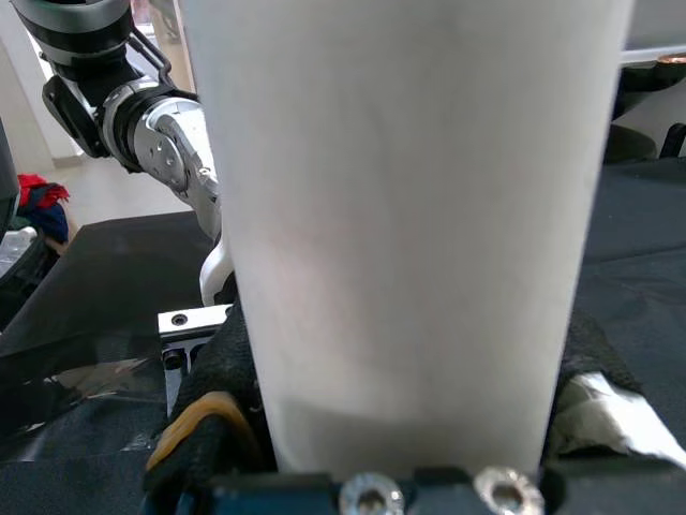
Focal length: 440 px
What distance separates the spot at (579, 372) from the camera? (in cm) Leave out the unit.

6.0

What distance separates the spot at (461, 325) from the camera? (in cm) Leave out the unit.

5.2

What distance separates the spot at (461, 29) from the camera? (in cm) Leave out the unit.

4.0

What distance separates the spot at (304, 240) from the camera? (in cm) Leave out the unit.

5.1

